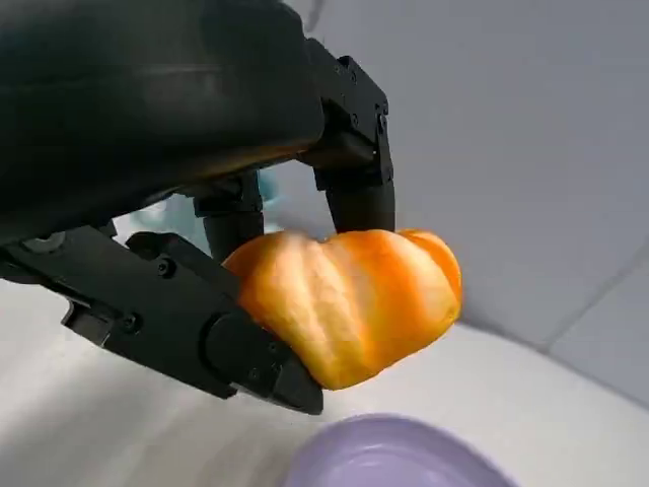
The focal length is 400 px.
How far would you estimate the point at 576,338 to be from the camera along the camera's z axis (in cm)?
41.2

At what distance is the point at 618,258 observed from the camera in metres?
0.364

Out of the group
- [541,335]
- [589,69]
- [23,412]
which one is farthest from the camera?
[541,335]

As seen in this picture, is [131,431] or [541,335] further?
[541,335]

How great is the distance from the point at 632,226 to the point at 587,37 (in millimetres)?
167

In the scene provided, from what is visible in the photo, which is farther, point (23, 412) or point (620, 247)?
point (620, 247)

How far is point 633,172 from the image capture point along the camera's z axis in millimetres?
331

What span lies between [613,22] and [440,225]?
0.209m

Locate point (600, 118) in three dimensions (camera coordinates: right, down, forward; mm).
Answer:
(221, -104, 322)

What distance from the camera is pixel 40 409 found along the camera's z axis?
196 mm

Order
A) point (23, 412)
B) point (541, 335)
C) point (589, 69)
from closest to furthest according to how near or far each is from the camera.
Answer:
point (23, 412), point (589, 69), point (541, 335)

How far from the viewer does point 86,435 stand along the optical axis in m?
0.195

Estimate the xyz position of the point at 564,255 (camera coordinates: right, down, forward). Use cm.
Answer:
(22.4, 1.0, 37.9)

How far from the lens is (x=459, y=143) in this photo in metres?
0.367

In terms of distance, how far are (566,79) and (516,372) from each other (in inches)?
10.44

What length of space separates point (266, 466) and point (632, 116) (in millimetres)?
369

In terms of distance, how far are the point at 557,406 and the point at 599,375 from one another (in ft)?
0.328

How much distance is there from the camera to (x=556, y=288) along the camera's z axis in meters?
0.395

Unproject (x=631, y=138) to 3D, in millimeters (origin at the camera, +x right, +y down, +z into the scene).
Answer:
(245, -87, 321)

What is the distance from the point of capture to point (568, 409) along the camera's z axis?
0.365m

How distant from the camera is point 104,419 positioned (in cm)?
20.4

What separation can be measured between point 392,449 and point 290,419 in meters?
0.065
